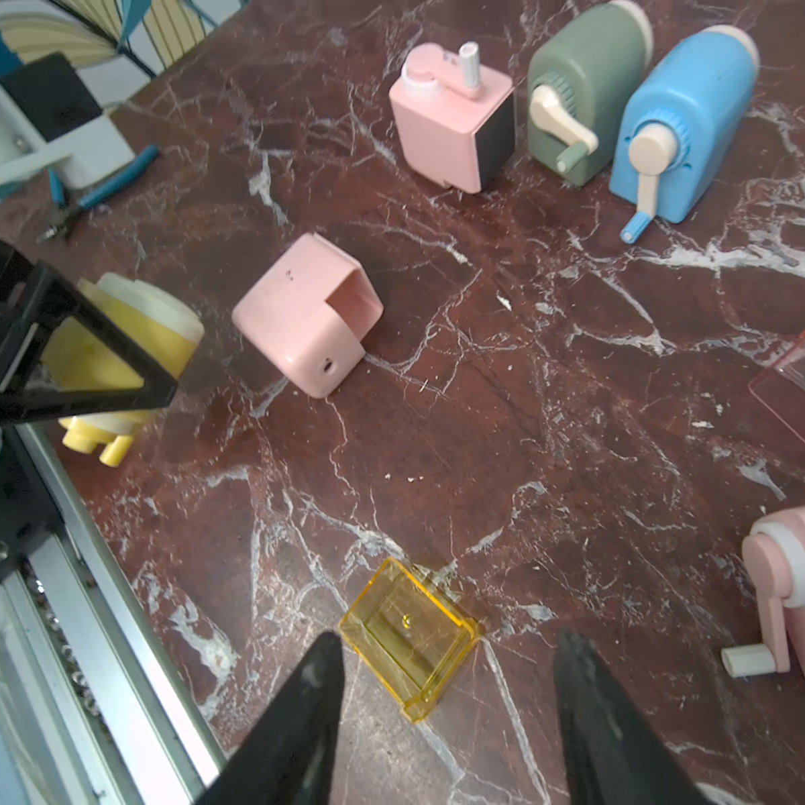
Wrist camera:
> Give the distance from the end effector fingertips to the sharpener located at (x=98, y=363). In cm, please. Round it.
24cm
